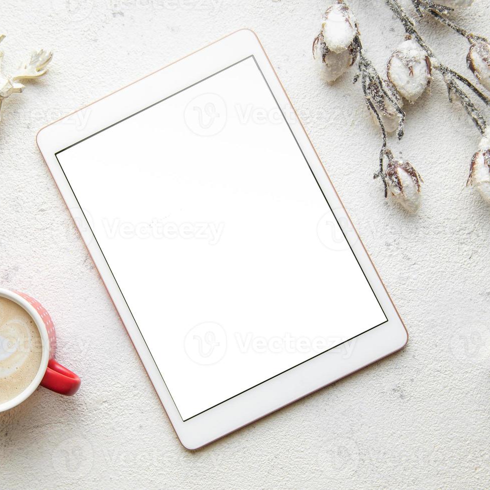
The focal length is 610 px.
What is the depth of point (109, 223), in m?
0.43
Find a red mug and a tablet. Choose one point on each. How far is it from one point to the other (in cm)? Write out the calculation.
Red mug: at (48, 344), depth ≈ 39.3 cm
Tablet: at (221, 239), depth ≈ 42.8 cm
Offset in the image plane ≈ 13.0 cm
Depth offset = 42.8 - 39.3 = 3.5 cm
Straight-line distance = √(offset in the image plane² + depth offset²) = √(13.0² + 3.5²) = 13.5 cm
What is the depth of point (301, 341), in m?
0.42
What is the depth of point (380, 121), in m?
0.43
